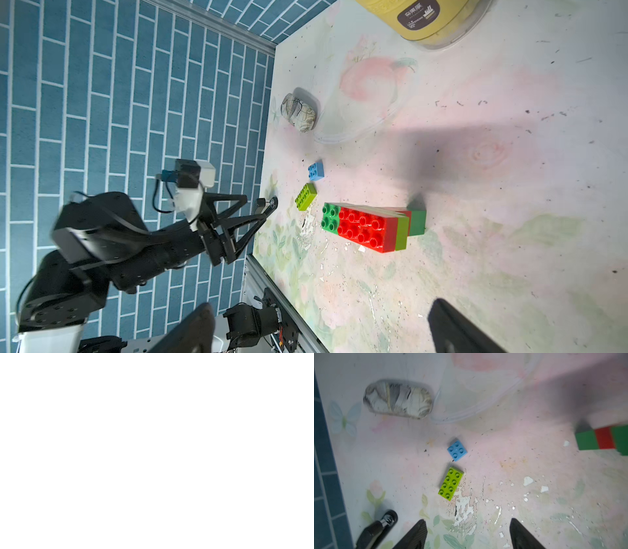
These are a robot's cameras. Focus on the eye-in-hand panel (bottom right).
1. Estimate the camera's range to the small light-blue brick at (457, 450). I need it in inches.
~10 inches
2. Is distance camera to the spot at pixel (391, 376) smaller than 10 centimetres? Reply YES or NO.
NO
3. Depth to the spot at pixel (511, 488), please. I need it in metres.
~0.24 metres
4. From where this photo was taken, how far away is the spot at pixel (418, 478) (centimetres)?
~28 centimetres
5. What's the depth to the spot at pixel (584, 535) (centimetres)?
~22 centimetres
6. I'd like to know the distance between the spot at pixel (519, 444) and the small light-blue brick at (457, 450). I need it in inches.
~5 inches
